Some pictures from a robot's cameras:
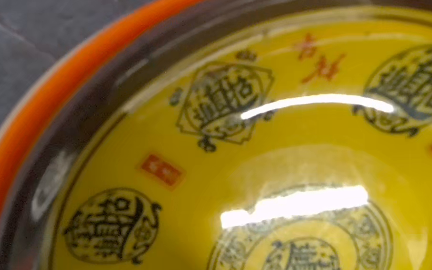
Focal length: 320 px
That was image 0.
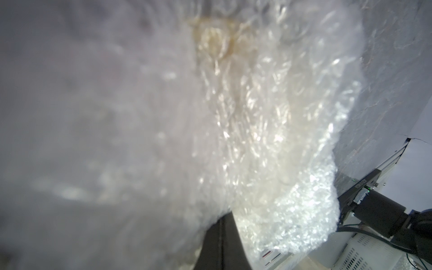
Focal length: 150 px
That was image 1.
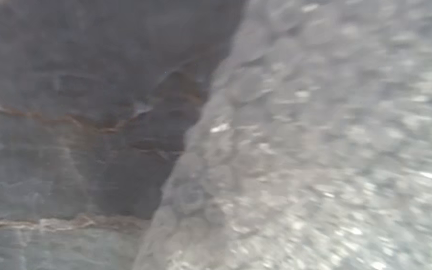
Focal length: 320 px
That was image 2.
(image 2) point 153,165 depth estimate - 10.3 cm
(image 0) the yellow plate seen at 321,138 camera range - 8.3 cm
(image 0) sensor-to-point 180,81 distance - 7.0 cm
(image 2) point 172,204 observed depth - 10.9 cm
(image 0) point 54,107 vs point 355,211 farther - Point 355,211
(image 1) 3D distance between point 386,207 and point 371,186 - 5.6 cm
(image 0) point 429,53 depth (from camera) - 7.9 cm
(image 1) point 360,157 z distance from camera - 24.2 cm
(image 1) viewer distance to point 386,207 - 25.9 cm
